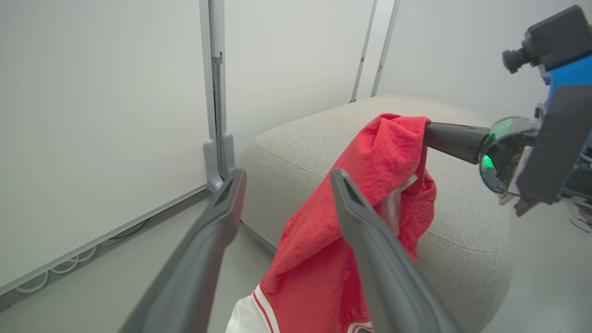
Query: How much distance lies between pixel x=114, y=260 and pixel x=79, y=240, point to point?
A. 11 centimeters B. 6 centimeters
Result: A
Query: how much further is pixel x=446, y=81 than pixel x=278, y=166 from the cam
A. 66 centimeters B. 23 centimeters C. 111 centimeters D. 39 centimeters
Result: A
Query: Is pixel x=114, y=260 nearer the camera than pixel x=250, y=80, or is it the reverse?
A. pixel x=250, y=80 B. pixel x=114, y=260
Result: B
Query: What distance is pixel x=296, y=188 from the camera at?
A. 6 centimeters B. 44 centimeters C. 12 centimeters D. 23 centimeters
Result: B
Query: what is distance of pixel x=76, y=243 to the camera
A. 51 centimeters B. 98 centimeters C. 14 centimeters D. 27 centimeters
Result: A
